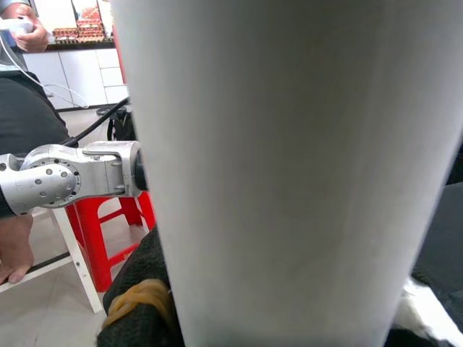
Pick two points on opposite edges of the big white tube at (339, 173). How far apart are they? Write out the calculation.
Physical size ≈ 5.0 cm
Opposite edges: (148, 173), (445, 173)
Size in the image = 445 - 148 = 297 px
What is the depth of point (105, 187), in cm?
27.2
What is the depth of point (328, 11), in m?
0.036
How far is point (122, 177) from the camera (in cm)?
27.6
